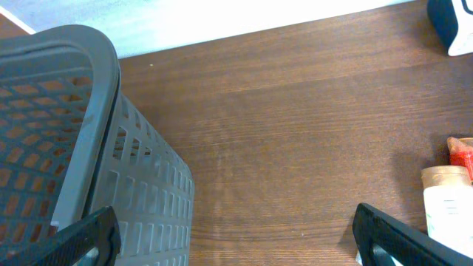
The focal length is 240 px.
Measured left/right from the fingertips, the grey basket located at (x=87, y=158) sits 9 centimeters left.
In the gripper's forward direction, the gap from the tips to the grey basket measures 5 centimeters.
